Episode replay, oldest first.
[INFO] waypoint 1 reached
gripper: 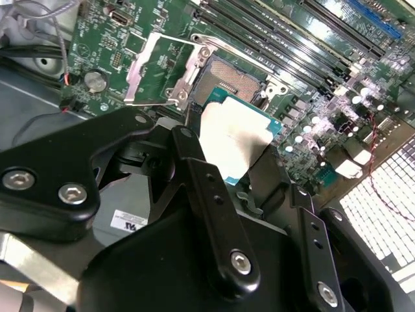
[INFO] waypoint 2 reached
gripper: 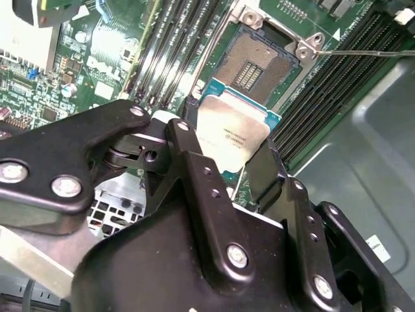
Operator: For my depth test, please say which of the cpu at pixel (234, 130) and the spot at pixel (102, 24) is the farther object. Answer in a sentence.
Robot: Checking the cpu at pixel (234, 130) against the spot at pixel (102, 24), the farther from the camera turns out to be the spot at pixel (102, 24).
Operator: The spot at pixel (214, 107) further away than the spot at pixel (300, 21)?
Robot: No.
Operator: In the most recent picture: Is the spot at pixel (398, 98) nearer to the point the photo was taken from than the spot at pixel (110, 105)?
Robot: No.
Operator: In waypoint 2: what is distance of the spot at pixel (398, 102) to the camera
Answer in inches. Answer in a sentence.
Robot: The camera is separated from the spot at pixel (398, 102) by 7.2 inches.
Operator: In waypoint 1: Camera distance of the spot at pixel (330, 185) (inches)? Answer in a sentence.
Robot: The range from the camera to the spot at pixel (330, 185) is 11.5 inches.
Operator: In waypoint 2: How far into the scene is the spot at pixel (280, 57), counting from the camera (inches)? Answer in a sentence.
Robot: The range from the camera to the spot at pixel (280, 57) is 7.3 inches.
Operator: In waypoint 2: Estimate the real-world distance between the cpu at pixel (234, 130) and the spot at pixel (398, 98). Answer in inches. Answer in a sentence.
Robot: The distance from the cpu at pixel (234, 130) to the spot at pixel (398, 98) is 5.2 inches.
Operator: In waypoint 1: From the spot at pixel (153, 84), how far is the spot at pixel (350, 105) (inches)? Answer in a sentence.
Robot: A straight line from the spot at pixel (153, 84) to the spot at pixel (350, 105) would be 7.6 inches long.
